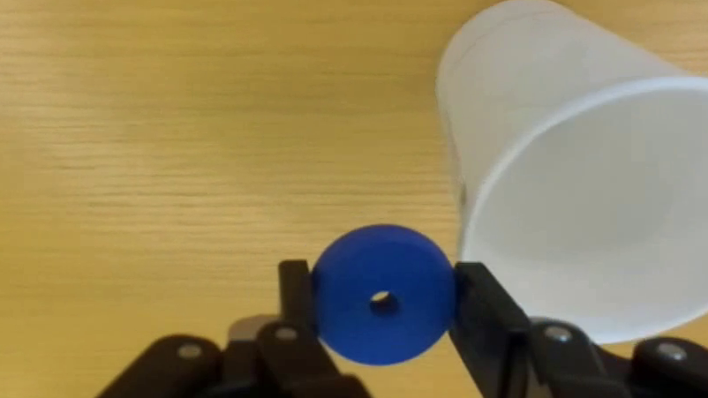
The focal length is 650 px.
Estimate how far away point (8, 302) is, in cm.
34.2
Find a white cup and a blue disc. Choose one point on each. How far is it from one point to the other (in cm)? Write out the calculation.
White cup: pixel (621, 181), depth ~ 21.0 cm
Blue disc: pixel (385, 274), depth ~ 16.0 cm
Offset across the image ~ 8.9 cm
Depth offset = 21.0 - 16.0 = 5.0 cm
Total distance = sqrt(offset across the image**2 + depth offset**2) = sqrt(8.9**2 + 5.0**2) = 10.2 cm
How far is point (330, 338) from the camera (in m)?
0.166
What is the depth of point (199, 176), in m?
0.294
